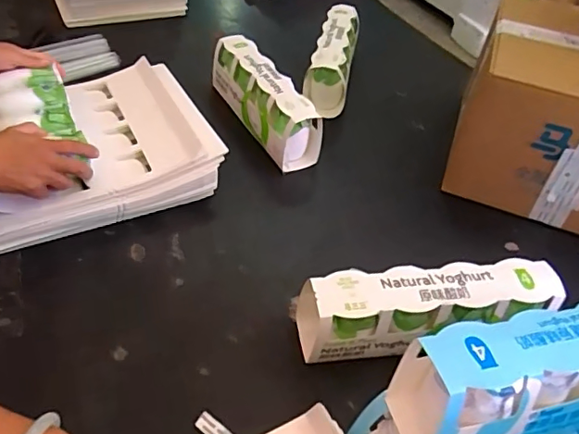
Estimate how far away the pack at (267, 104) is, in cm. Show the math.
Endpoints: (217, 42), (317, 161)
Real size ≈ 26.2 cm
Size in pixels = √((317 - 217)² + (161 - 42)²) = 155 px
Focal length ≈ 520 px
Depth = focal length · real size / size in pixels = 520 · 26.2 / 155 = 87.9 cm
